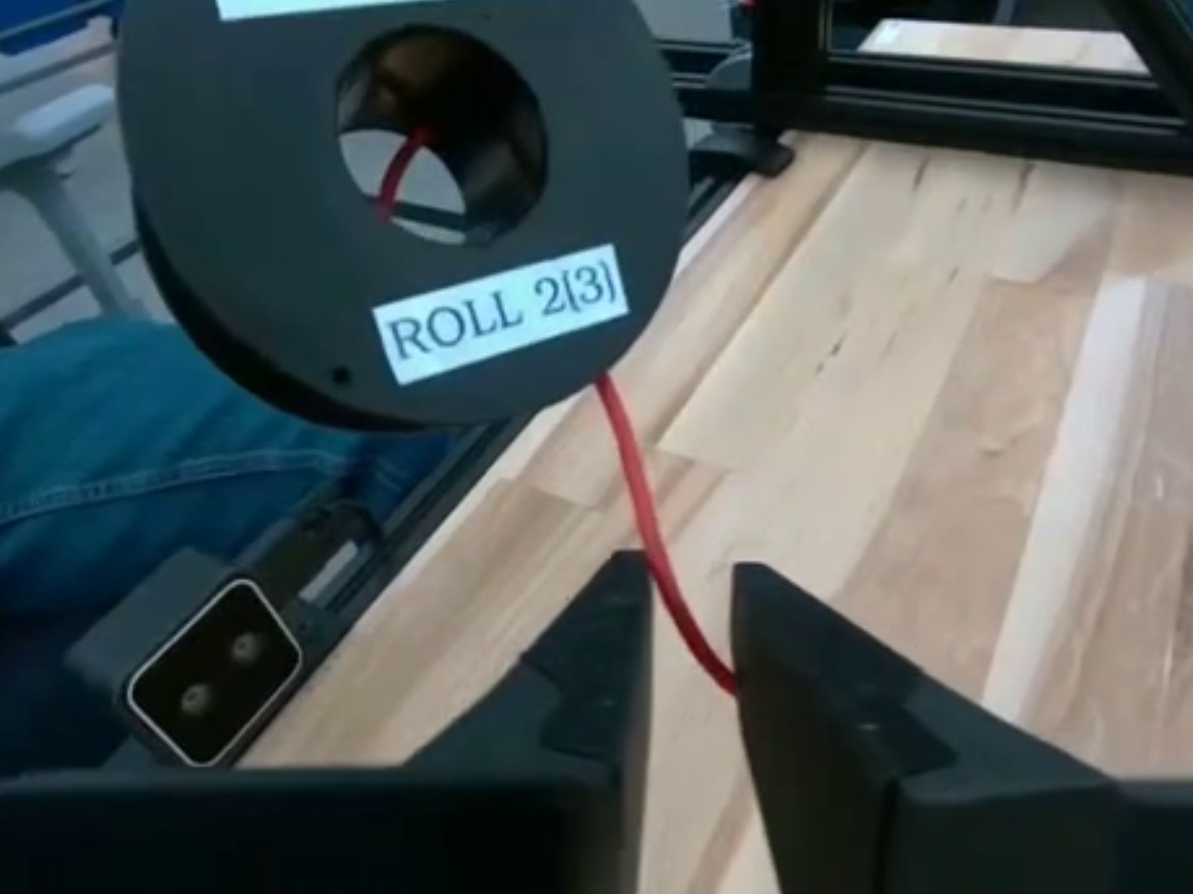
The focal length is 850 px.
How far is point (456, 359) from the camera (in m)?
0.104
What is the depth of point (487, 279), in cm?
10.5
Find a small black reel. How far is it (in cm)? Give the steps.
Position in the image: (383, 328)
Endpoints: (136, 204), (684, 204)
Apparent size = 684 − 136 = 548 px
Actual size ≈ 6.9 cm
Depth = focal length × actual size ÷ apparent size = 850 × 6.9 ÷ 548 = 10.7 cm
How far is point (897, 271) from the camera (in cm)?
38.4
